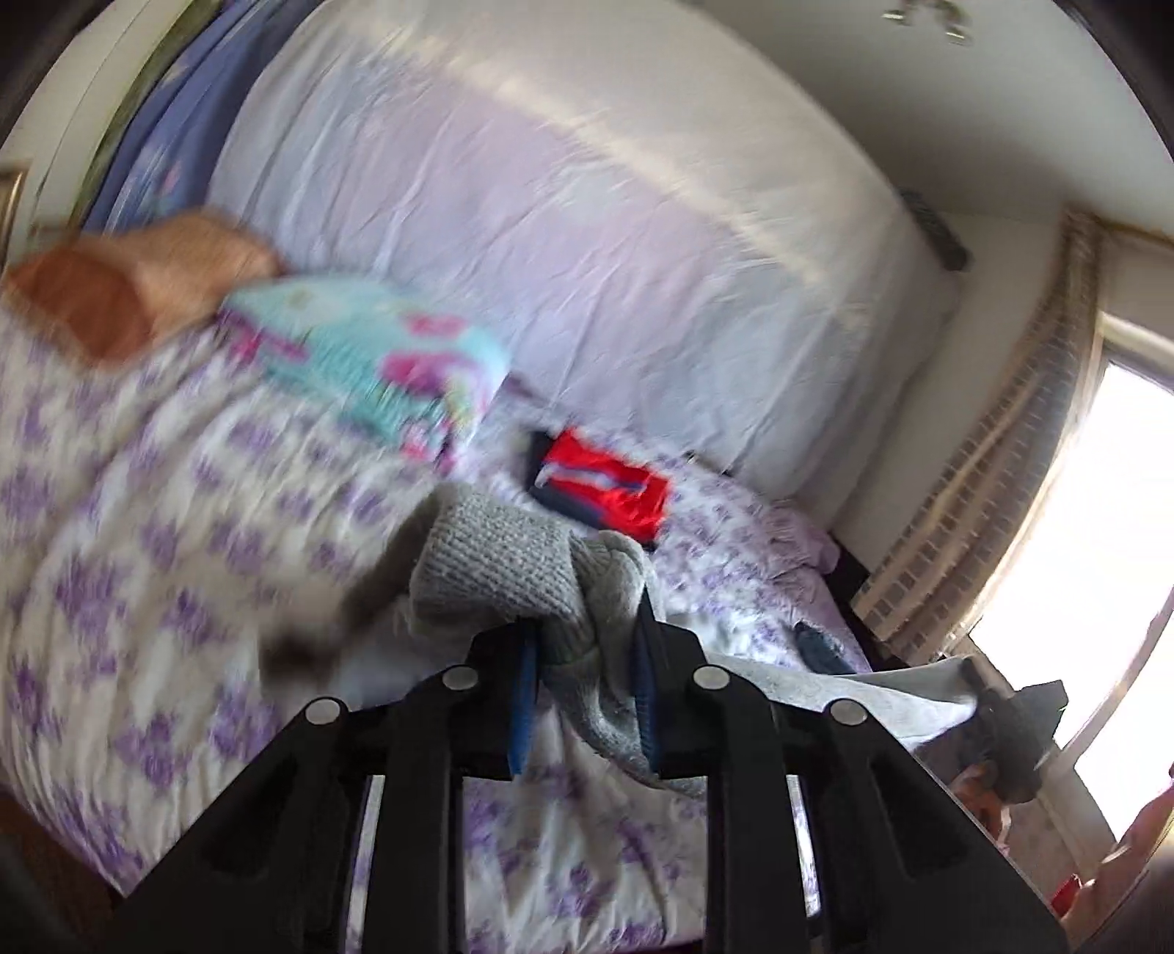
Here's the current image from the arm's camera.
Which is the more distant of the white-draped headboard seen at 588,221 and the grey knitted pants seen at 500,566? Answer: The white-draped headboard is deeper.
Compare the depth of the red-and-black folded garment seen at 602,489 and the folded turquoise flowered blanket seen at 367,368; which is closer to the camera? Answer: The folded turquoise flowered blanket.
